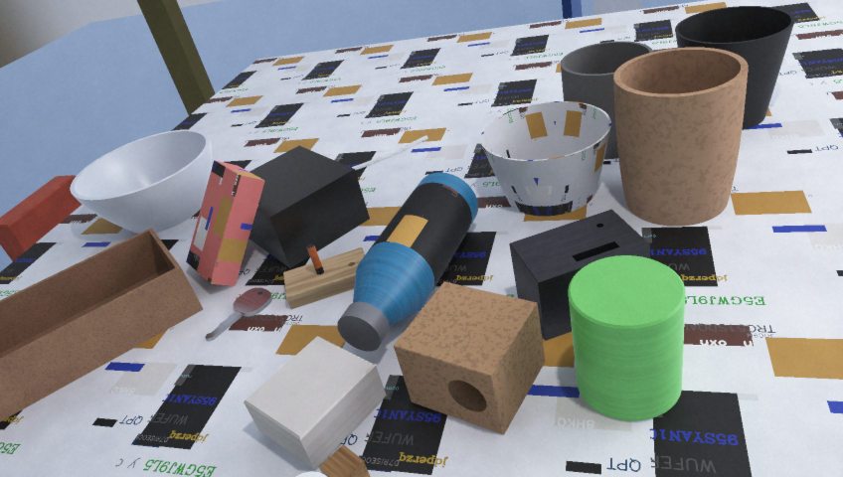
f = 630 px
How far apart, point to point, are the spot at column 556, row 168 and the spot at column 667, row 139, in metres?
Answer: around 0.080 m
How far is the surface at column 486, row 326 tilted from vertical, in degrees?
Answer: around 90 degrees
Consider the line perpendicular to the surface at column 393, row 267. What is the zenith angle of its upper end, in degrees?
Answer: around 34 degrees
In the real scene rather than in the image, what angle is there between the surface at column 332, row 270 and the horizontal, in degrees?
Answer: around 0 degrees
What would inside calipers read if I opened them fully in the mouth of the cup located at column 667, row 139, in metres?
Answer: around 0.075 m
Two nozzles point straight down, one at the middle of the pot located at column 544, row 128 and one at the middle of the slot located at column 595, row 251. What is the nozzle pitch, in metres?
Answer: around 0.152 m
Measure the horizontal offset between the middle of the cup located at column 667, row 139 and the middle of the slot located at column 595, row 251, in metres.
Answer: around 0.137 m
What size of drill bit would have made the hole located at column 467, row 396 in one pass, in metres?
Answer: around 0.023 m
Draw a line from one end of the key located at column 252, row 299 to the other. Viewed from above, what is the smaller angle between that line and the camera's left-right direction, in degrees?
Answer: around 53 degrees
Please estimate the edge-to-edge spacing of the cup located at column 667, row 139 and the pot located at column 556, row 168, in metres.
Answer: around 0.006 m
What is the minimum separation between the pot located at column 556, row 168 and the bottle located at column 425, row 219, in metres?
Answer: around 0.027 m
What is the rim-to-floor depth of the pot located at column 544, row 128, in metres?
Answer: around 0.050 m
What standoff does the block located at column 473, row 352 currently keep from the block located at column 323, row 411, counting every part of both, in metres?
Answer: around 0.017 m
